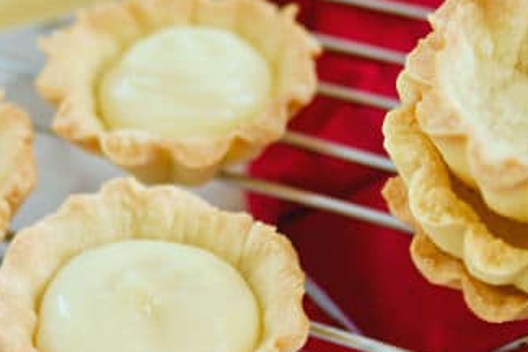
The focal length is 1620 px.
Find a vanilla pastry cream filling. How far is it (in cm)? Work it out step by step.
Pixel: (147, 321)
Edge pixels: (38, 323), (259, 320)
Apparent size = √((259 - 38)² + (323 - 320)²) = 221 px
Physical size ≈ 5.3 cm
Distance from the camera = focal length · physical size / apparent size = 1620 · 5.3 / 221 = 38.9 cm
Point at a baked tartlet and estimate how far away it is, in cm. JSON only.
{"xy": [149, 315], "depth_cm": 38.2}
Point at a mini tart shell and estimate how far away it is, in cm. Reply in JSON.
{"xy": [149, 224], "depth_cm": 41.1}
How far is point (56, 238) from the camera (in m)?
0.404
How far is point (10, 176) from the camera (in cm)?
42.1
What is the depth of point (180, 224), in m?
0.409
